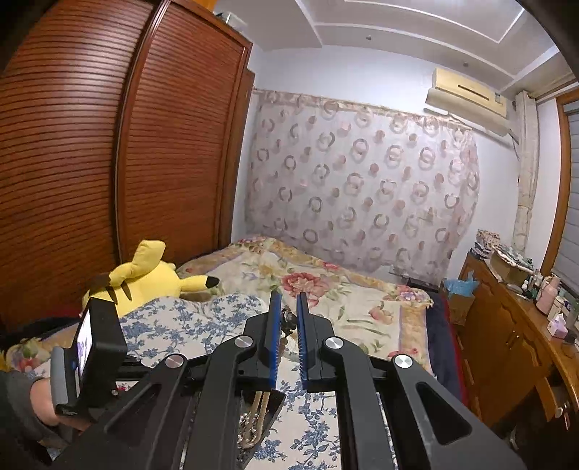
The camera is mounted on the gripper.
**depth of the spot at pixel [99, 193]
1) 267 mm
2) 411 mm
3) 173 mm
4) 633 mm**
4

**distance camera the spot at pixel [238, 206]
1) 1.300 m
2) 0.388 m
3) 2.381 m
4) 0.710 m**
3

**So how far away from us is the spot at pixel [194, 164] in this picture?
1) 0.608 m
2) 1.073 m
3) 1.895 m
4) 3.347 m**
2

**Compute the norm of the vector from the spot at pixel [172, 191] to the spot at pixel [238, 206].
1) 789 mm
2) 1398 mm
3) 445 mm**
2

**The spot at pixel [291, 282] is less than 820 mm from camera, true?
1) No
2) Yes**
1

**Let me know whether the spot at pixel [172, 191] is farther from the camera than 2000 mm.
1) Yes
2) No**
2

